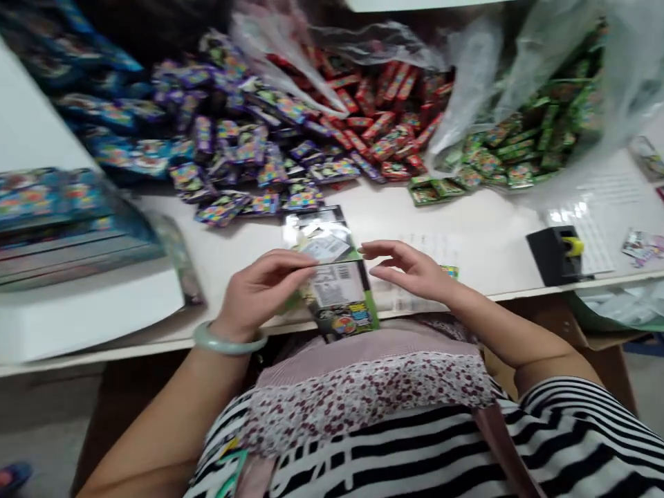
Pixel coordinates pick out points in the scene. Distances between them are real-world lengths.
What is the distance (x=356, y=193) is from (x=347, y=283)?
25.8 cm

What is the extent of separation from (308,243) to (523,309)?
0.71m

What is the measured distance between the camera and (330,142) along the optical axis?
1.475ft

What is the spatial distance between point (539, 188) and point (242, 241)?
59.8 centimetres

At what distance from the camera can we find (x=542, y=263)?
344 millimetres

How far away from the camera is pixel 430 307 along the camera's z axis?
0.34 m

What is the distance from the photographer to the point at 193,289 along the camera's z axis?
0.40 metres

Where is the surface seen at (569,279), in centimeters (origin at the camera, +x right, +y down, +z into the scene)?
(43.2, 7.5, 30.1)

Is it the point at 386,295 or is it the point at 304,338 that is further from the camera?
the point at 304,338

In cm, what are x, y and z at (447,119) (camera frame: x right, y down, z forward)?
(16.0, -24.3, 28.3)

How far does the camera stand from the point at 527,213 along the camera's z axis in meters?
0.39

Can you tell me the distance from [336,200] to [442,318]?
0.37 meters

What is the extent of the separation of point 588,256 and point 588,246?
31 mm

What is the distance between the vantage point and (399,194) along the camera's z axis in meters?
0.43

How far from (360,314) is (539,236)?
0.41m

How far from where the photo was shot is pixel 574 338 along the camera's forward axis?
40.1cm

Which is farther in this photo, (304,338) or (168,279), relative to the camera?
(304,338)

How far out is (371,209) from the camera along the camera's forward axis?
428 millimetres

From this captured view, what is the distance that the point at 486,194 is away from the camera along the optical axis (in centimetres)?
41.4

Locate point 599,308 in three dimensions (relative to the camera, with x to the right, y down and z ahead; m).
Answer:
(0.661, 0.202, 0.384)

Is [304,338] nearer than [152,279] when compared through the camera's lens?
No
